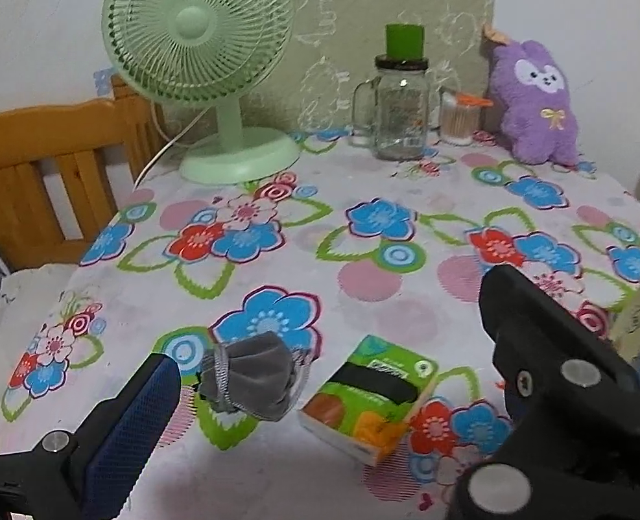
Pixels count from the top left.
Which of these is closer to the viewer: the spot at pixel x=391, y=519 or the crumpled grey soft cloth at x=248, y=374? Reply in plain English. It looks like the spot at pixel x=391, y=519 is nearer.
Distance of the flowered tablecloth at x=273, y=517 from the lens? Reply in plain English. Depth: 7.1 inches.
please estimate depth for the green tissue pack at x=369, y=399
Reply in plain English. 8.3 inches or so.
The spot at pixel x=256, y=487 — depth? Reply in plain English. Somewhere near 7.7 inches.
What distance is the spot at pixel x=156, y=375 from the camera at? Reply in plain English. It's about 3.9 inches away.
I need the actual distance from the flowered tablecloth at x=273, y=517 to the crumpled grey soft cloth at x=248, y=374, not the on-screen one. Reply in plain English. Roughly 3.3 inches.
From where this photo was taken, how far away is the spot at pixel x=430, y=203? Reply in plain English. Close to 17.0 inches.
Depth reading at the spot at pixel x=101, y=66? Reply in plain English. It's about 21.7 inches away.
